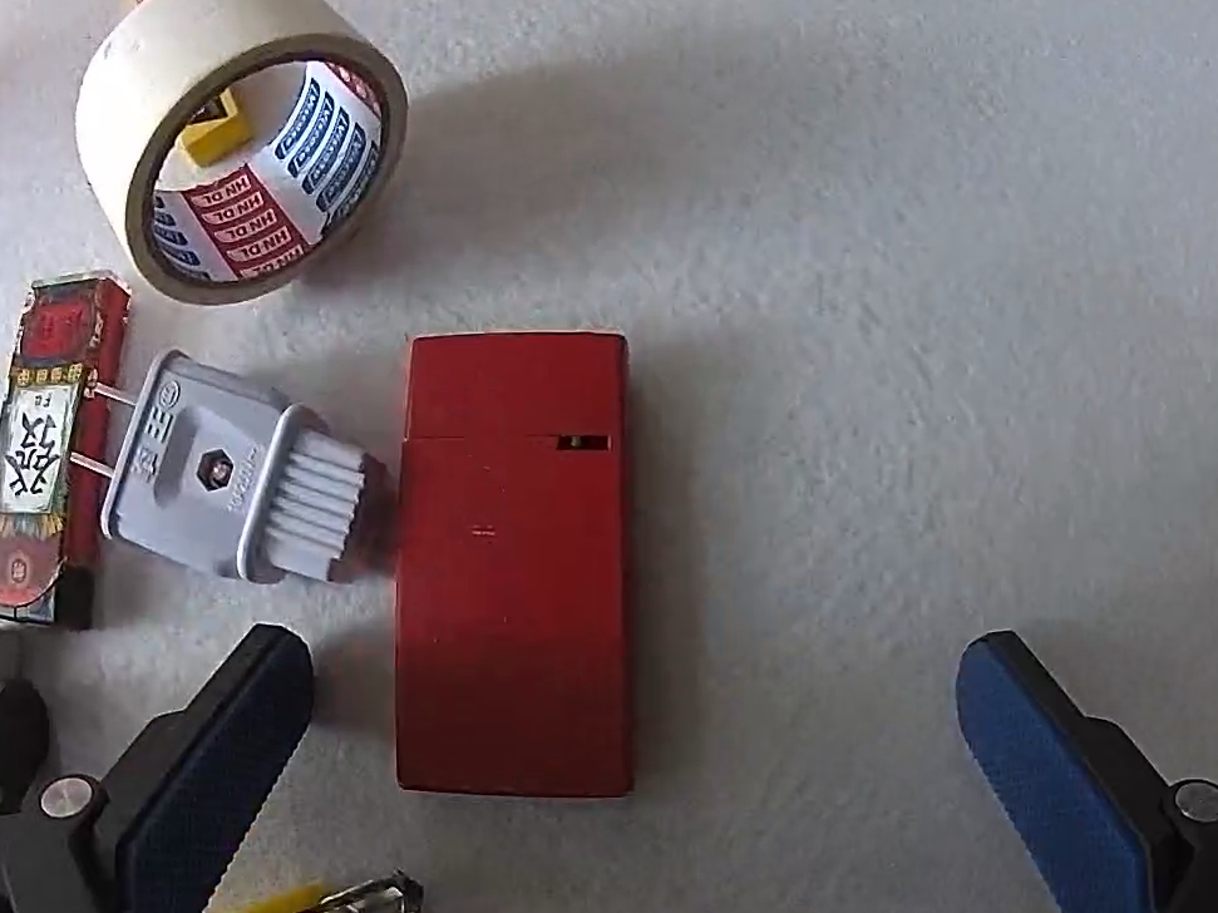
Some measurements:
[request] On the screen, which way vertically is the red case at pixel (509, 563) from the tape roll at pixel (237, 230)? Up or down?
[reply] Down.
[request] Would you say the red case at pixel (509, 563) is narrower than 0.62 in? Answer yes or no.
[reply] No.
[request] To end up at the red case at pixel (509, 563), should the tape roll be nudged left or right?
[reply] Right.
